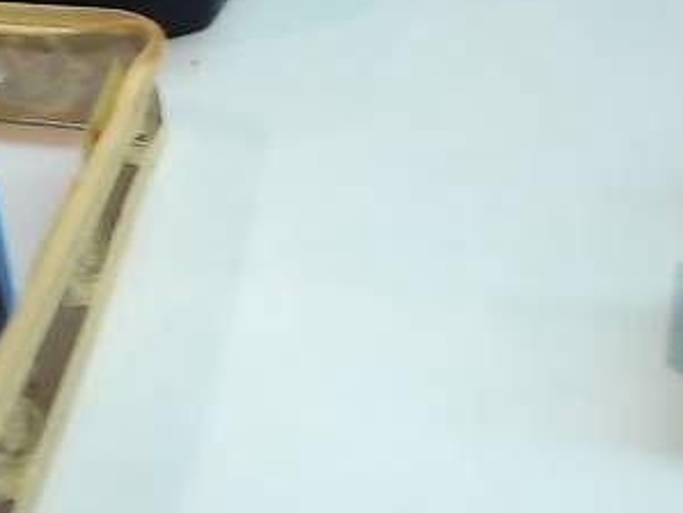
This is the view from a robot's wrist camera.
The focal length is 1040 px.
Tell me how far into the scene the surface at [411, 163] sits, measured from the camera. [mm] A rough figure will do. Just the number.
408
The surface at [129, 406] or the surface at [470, 218]: which one is nearer the camera?
surface at [129, 406]
Which one is more distant from the lens: the surface at [377, 397] or the surface at [335, 129]?
surface at [335, 129]
Tell me how far into the scene the surface at [542, 362] sits, measured from the camera. [mm] A rough figure will do. Just the number.
338
depth of the surface at [223, 81]
[mm] A rough figure will do. Just the number.
442
How far apart are the surface at [411, 163] and the surface at [129, 406] in real space, point to point in mm? A rough figure will do. Just the number.
156
What distance separates the surface at [335, 129] from the surface at [470, 218] in mm? A rough figure will do. Just the number.
71
